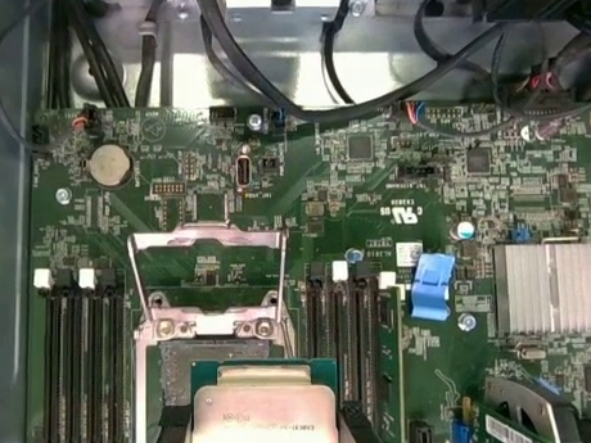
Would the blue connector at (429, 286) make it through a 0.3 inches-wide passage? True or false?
False.
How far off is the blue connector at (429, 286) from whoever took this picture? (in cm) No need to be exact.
Depth: 24 centimeters.
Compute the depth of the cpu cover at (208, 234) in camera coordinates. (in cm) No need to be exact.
It's 24 centimeters away.
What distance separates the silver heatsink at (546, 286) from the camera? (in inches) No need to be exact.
The camera is 9 inches from the silver heatsink at (546, 286).
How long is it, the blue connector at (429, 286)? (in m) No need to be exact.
My estimate is 0.03 meters.
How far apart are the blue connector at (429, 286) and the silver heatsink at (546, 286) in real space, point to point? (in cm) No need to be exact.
Around 5 centimeters.
